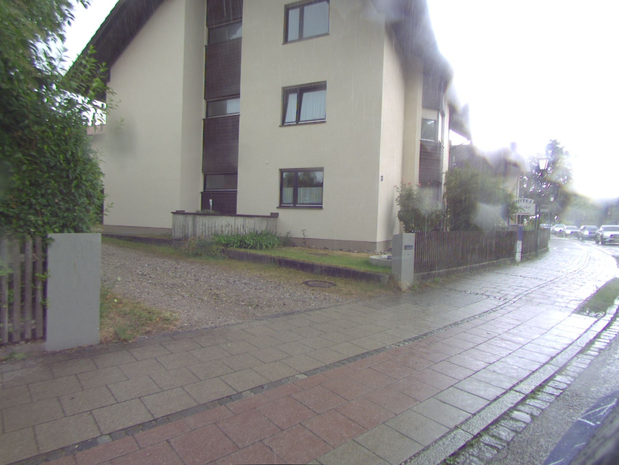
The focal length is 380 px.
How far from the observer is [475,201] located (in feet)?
52.7

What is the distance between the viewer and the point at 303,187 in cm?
1406

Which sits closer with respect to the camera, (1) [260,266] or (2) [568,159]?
(1) [260,266]

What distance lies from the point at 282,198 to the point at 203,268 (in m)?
5.93

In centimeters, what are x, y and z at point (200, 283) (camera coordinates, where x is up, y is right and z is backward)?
(-97, -214, -744)

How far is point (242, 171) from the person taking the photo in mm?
14875

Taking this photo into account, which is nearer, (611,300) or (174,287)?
(174,287)

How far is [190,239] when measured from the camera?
36.5ft

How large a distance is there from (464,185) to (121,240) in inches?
549

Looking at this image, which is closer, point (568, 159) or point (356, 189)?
point (356, 189)

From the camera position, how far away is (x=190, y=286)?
7.14 metres

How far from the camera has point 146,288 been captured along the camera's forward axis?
6733 millimetres

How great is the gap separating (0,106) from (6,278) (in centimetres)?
168

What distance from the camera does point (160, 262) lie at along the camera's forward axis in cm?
947

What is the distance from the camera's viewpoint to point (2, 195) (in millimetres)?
3465

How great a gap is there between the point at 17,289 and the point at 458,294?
710 cm

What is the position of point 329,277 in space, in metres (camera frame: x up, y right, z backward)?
(-0.96, 0.44, -8.66)

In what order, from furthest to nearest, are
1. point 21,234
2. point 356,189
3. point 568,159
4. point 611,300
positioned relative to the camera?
1. point 568,159
2. point 356,189
3. point 611,300
4. point 21,234

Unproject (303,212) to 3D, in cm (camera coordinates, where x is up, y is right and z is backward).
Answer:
(71, -21, -1385)

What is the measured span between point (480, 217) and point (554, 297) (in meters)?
9.24

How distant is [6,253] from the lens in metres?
3.46

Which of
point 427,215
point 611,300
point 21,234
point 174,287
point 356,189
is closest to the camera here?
point 21,234

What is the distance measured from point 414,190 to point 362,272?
21.6ft
